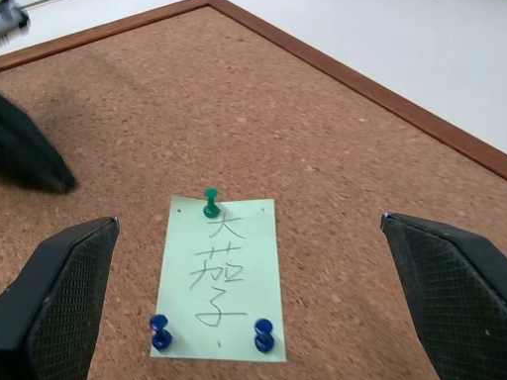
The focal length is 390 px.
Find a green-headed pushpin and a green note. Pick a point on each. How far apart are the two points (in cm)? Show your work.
Green-headed pushpin: pixel (211, 210), depth ≈ 18.3 cm
Green note: pixel (220, 281), depth ≈ 16.1 cm
Offset across the image ≈ 2.9 cm
Depth offset = 18.3 − 16.1 = 2.2 cm
Distance = √(offset across the image² + depth offset²) = √(2.9² + 2.2²) = 3.6 cm
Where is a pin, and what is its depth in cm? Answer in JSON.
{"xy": [162, 338], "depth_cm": 14.2}
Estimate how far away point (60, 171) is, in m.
0.190
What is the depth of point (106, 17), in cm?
34.0
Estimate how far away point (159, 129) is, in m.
0.227
